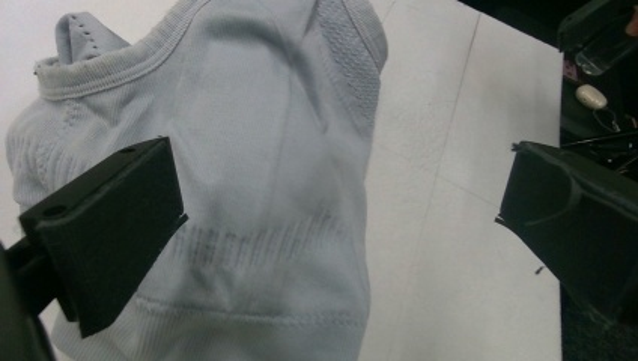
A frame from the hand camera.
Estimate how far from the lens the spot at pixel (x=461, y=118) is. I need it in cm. 28.4 cm
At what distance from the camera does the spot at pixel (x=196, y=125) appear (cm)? 13.9 cm
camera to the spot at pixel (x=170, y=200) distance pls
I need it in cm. 8.3 cm
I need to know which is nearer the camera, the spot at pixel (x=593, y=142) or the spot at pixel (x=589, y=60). The spot at pixel (x=593, y=142)
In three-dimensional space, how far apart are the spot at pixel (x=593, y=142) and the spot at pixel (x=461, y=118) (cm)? 57.2 cm
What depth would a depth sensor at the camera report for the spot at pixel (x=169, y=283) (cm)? 12.0 cm
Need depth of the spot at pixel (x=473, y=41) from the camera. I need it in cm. 34.4 cm
